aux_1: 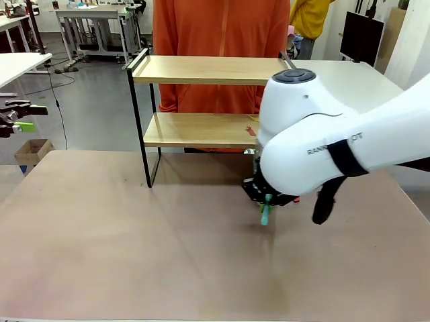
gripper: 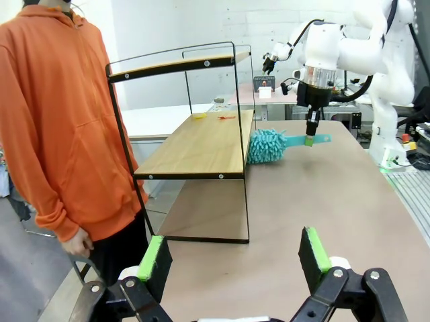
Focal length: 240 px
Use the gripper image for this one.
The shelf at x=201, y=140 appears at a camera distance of 53.7 centimetres.
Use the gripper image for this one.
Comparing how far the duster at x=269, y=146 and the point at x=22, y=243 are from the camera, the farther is the point at x=22, y=243.
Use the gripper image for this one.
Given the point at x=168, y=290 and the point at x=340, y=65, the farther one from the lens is the point at x=340, y=65.
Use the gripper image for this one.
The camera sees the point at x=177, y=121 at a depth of 132.7 centimetres.
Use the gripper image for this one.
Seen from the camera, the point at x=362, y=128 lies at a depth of 327.6 centimetres.
